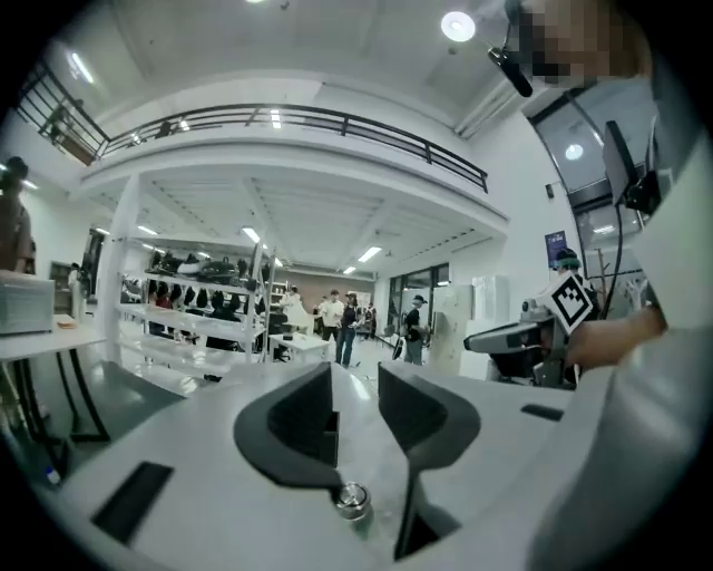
How much distance separates the camera from the surface at (245, 210)? Report lengths in feet.
about 8.7 ft
Does the surface at (296, 216) appear closer to the camera than the surface at (252, 190) in this picture?
no
Ranking the surface at (508, 319) and the surface at (490, 258) by distance from the camera, which comes out farther?
the surface at (490, 258)
I want the one farther from the camera, the surface at (254, 373) or the surface at (402, 214).
the surface at (402, 214)
